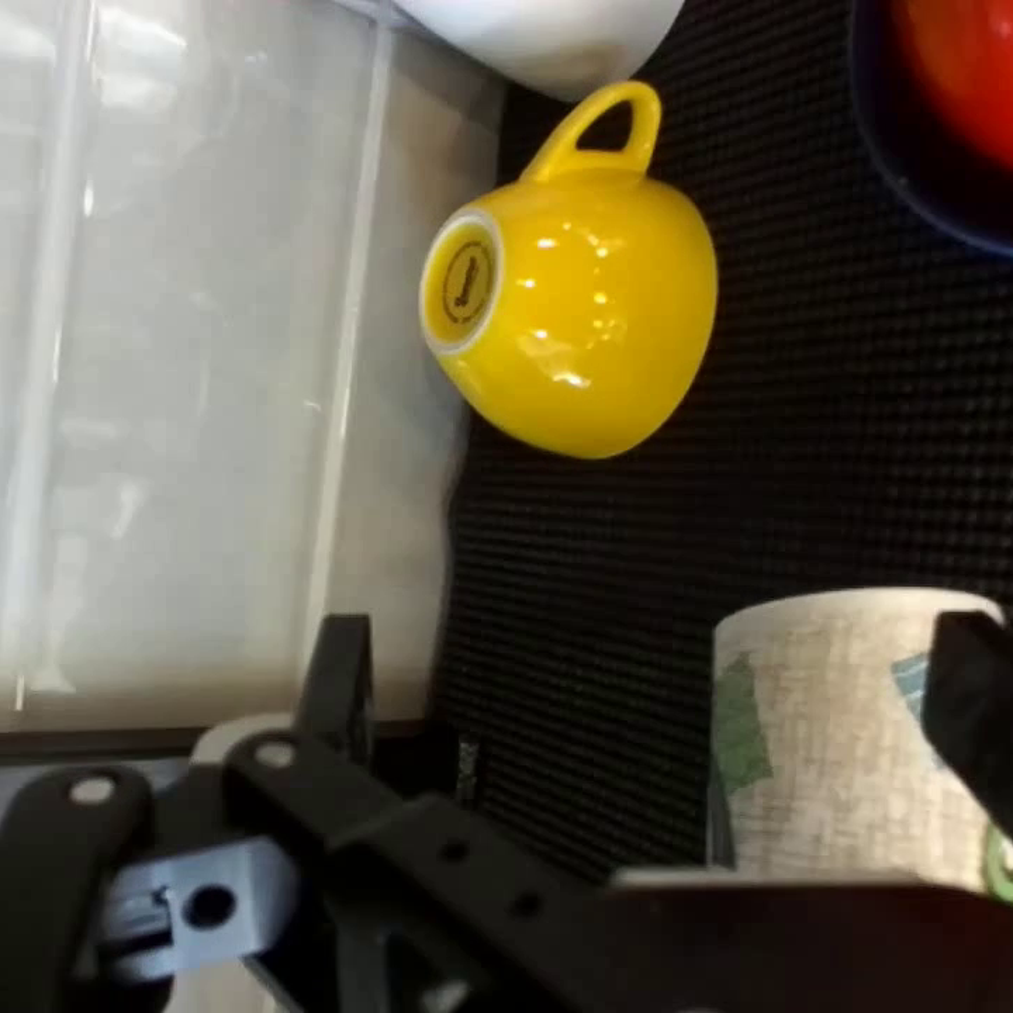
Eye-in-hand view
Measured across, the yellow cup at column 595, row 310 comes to 9.0 cm.
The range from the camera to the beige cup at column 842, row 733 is 19.4 cm.
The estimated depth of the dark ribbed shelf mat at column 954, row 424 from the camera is 24.1 cm.
